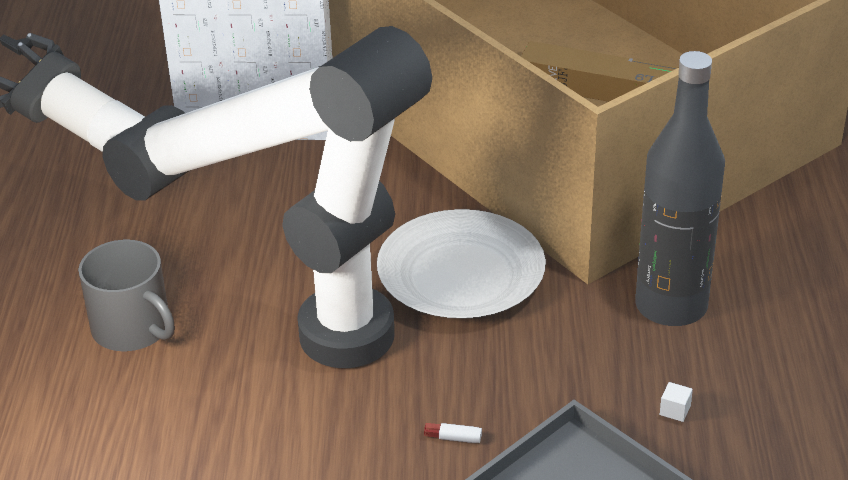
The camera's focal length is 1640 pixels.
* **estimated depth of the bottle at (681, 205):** 1.6 m.
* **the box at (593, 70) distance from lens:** 2.0 m.
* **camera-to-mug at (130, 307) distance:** 1.6 m.
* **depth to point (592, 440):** 1.6 m.
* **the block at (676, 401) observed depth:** 1.6 m.
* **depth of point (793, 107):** 1.8 m.
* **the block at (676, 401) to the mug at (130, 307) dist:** 0.5 m.
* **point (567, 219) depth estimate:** 1.7 m.
